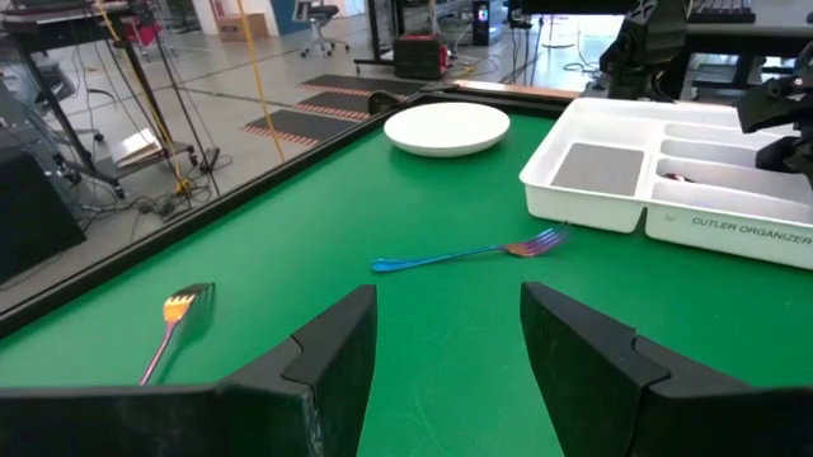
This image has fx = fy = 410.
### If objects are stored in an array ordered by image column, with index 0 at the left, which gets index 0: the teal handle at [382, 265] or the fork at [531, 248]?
the teal handle

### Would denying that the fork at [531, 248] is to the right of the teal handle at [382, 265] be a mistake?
yes

